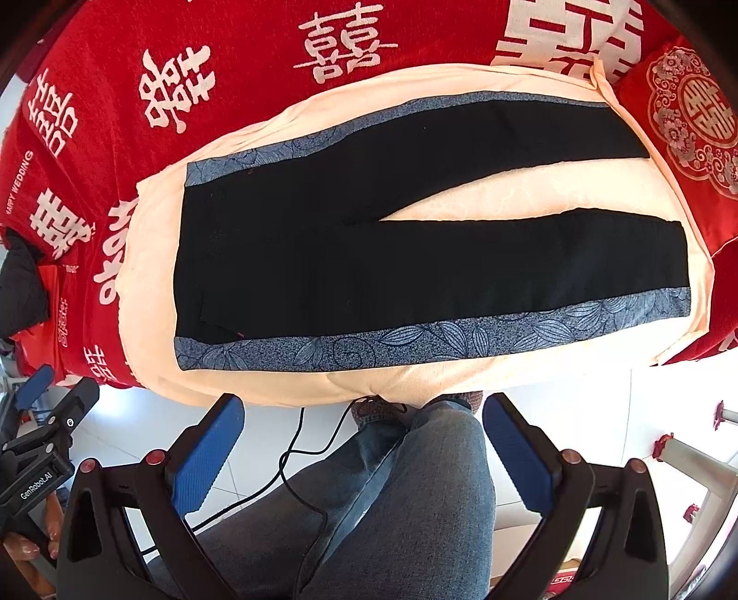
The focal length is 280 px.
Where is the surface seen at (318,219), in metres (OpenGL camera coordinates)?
(-0.055, 0.123, -0.350)

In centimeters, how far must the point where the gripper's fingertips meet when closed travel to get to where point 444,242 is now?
21.5

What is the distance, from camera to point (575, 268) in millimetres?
251

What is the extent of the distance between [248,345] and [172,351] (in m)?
0.19

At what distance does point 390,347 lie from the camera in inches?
12.47

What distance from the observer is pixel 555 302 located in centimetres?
26.5

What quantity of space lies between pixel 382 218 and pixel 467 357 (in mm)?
193

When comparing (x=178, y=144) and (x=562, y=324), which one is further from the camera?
(x=178, y=144)

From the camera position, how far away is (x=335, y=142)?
1.258 feet

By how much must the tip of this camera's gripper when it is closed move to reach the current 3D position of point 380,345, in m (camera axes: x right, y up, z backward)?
(0.019, 0.002, -0.188)

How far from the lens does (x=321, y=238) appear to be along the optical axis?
1.099 feet

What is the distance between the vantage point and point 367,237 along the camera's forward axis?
30.5 centimetres

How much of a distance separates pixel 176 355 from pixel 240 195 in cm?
27.0

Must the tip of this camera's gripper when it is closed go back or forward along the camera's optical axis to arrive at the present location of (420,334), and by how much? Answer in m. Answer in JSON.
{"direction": "forward", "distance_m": 0.174}

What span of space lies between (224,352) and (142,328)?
0.25 meters

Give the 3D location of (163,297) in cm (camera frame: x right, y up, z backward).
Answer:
(-35.5, 3.0, -41.8)

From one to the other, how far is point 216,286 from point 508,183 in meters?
0.42

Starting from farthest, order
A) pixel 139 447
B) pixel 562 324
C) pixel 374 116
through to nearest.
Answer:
pixel 139 447, pixel 374 116, pixel 562 324

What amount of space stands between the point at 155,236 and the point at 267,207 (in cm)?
28.7

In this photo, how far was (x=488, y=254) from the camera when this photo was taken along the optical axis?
0.913 ft

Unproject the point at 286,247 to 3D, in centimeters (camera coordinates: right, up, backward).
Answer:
(-9.8, 8.8, -35.6)

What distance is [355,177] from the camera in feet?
1.14

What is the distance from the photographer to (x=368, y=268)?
305 mm

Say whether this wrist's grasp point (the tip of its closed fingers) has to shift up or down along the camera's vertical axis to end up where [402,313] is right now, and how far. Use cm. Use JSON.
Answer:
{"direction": "up", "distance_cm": 3.8}

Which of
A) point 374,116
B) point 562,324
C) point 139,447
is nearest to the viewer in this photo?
point 562,324

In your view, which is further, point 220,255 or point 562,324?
point 220,255

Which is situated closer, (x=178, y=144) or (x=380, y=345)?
(x=380, y=345)
